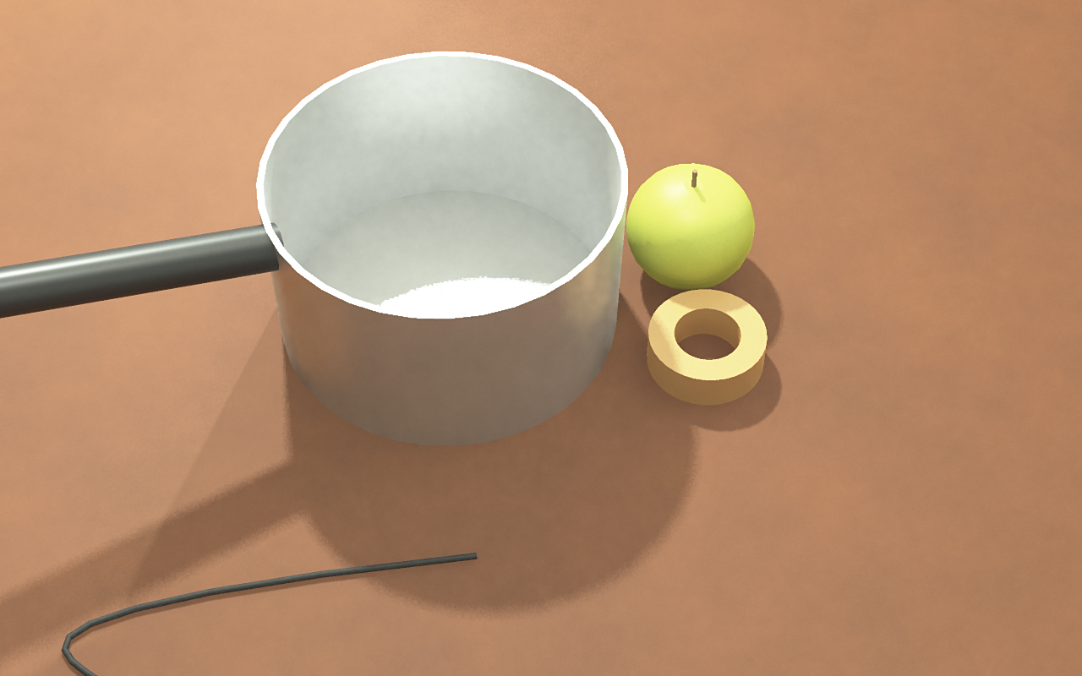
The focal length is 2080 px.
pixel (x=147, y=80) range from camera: 113.0 centimetres
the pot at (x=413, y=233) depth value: 105.3 centimetres
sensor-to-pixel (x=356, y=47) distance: 114.8 centimetres
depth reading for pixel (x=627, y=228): 101.8 centimetres
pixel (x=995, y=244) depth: 105.4 centimetres
